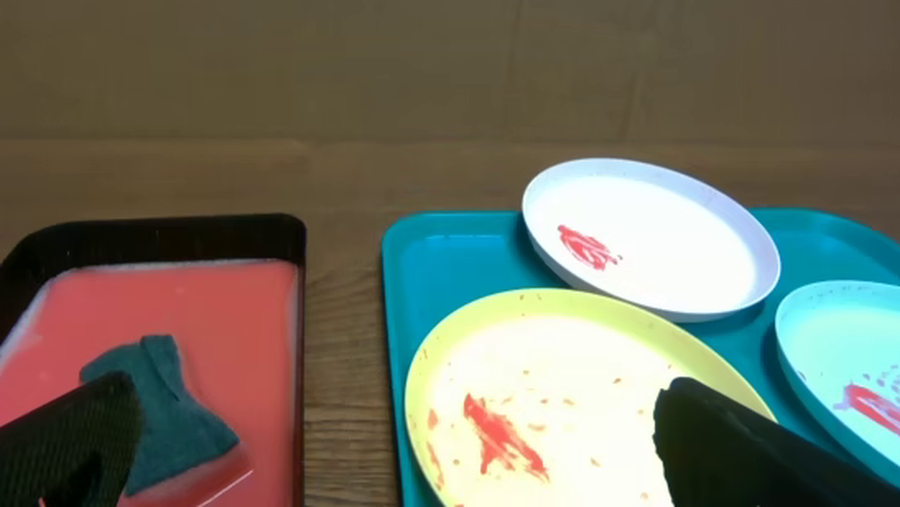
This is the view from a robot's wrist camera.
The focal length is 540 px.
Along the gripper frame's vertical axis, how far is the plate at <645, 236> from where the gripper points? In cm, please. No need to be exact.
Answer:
14 centimeters down
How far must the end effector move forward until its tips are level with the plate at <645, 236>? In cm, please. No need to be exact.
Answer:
about 31 centimeters
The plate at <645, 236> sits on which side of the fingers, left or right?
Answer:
right
